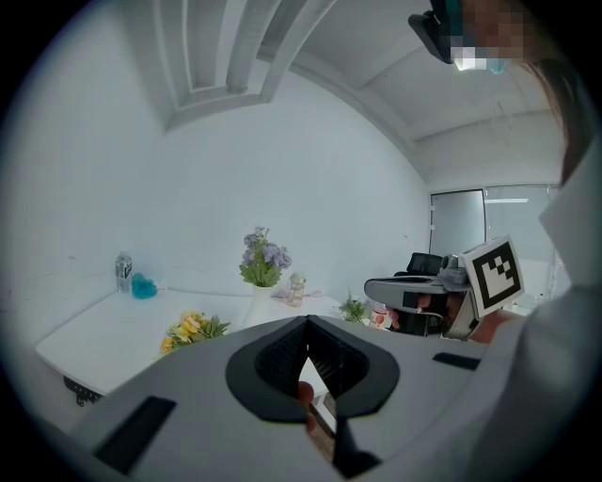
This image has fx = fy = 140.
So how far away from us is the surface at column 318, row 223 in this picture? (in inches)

36.5

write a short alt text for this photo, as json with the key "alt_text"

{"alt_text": "fisheye view over a gripper toward a white table with flowers against a plain white wall"}

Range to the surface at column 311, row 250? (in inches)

36.0

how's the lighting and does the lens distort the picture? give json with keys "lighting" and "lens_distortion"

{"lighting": "bright indoor light", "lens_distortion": "strong fisheye curve with dark corners"}

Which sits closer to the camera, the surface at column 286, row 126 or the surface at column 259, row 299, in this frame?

surface at column 259, row 299

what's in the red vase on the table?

the vase is white, with purple flowers

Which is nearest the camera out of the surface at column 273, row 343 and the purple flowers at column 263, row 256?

surface at column 273, row 343

